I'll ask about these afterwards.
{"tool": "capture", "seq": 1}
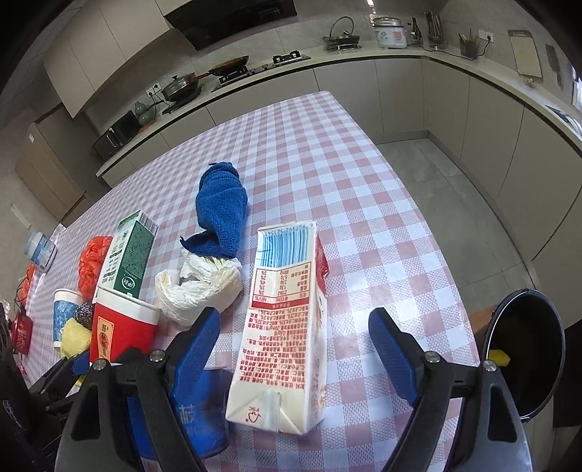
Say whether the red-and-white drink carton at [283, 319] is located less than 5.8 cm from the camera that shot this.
no
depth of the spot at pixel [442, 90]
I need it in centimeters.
98.0 cm
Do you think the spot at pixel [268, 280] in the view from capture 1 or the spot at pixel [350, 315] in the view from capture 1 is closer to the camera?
the spot at pixel [268, 280] in the view from capture 1
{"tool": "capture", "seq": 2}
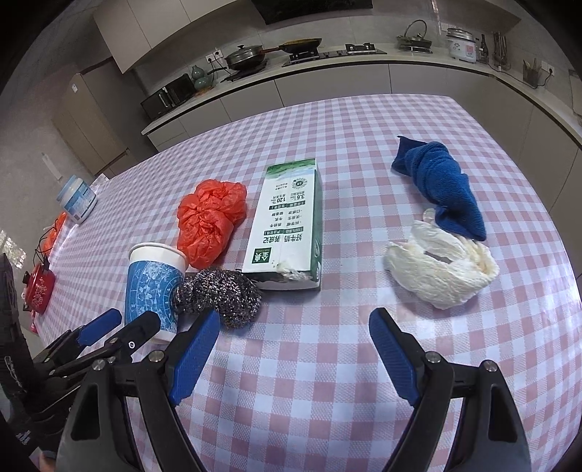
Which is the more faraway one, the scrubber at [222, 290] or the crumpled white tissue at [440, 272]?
the scrubber
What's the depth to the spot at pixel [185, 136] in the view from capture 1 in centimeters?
141.8 cm
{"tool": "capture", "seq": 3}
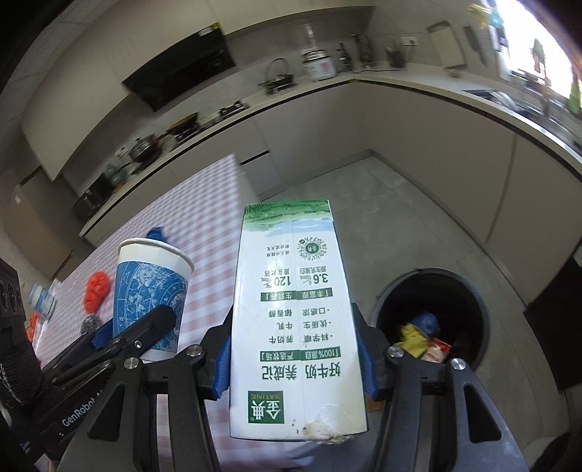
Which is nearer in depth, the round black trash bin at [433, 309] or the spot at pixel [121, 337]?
the spot at pixel [121, 337]
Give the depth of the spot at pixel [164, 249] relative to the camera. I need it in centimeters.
14.1 cm
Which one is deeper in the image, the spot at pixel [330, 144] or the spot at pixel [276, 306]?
the spot at pixel [330, 144]
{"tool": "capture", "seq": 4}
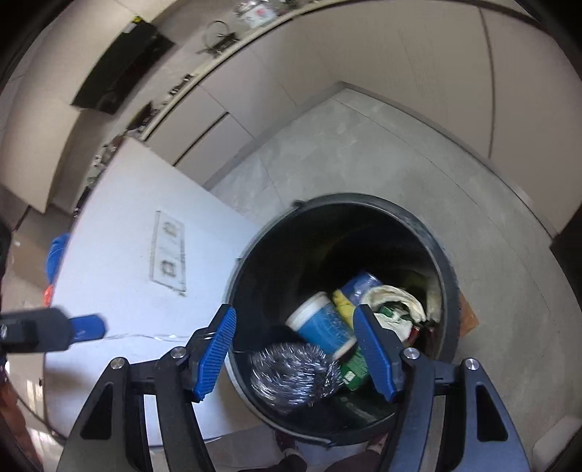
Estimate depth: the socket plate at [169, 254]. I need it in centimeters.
39.4 cm
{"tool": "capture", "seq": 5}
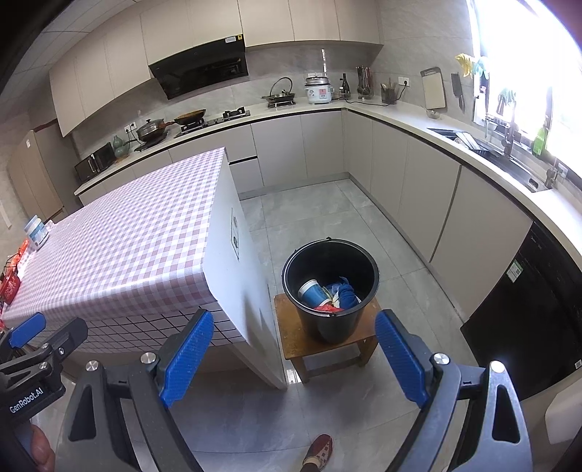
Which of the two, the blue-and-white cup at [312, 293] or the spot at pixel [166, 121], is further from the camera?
the spot at pixel [166, 121]
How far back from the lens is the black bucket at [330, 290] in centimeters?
67.0 cm
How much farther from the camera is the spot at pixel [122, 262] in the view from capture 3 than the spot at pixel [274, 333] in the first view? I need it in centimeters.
3.2 cm
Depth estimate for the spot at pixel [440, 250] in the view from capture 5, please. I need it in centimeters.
109.6 cm
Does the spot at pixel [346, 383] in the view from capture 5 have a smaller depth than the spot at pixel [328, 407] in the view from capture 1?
no
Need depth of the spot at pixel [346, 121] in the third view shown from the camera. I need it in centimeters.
160.0 cm
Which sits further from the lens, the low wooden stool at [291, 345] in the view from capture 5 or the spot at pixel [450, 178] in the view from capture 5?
the spot at pixel [450, 178] in the view from capture 5
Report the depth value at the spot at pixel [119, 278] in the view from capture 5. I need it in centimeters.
33.5 cm
